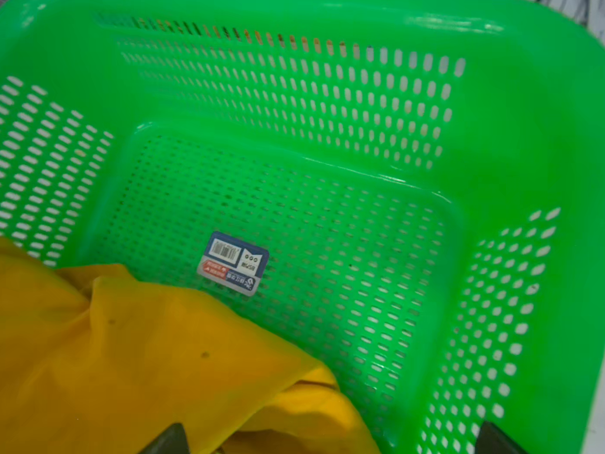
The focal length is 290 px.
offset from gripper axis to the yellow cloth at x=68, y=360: left 15.0 centimetres, down 3.0 centimetres
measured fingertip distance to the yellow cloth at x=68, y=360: 16.7 centimetres
